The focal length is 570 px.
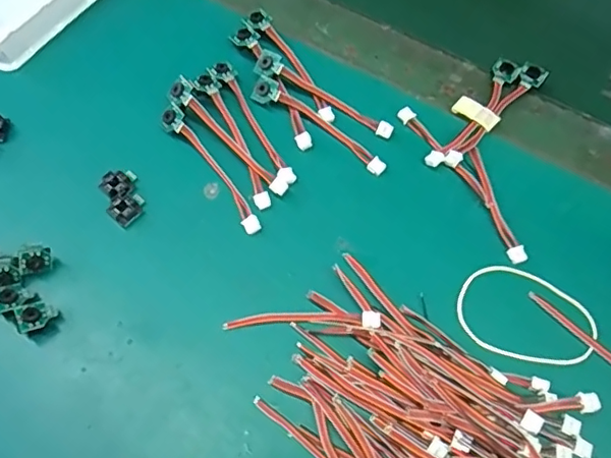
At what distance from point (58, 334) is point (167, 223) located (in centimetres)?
7.6

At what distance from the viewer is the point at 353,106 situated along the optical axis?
337 millimetres

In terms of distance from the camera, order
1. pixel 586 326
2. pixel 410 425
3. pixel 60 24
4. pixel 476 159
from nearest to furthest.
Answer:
pixel 410 425 → pixel 586 326 → pixel 476 159 → pixel 60 24

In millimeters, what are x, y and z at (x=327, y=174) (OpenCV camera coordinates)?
(12, -30, 317)

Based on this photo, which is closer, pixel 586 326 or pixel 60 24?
pixel 586 326

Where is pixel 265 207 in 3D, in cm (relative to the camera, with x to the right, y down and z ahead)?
(-2.2, -1.2, 30.7)

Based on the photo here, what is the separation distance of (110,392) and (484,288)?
0.19 meters

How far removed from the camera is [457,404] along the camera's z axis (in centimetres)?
24.7

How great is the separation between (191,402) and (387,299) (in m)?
0.10

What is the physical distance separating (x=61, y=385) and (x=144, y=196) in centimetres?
10.3

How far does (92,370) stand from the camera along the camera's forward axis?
270 mm

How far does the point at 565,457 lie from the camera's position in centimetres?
25.2

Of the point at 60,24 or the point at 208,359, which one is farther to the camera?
the point at 60,24

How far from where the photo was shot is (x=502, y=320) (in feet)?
0.93

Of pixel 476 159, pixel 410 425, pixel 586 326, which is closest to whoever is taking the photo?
pixel 410 425

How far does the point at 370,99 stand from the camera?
1.118ft

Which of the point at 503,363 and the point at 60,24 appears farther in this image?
the point at 60,24

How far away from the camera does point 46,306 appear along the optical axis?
279 mm

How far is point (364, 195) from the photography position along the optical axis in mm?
312

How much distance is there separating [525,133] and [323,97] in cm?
12.0

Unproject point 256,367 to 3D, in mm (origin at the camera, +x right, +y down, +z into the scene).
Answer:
(-23, 66, 272)

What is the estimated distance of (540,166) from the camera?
0.32 metres

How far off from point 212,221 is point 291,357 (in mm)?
84
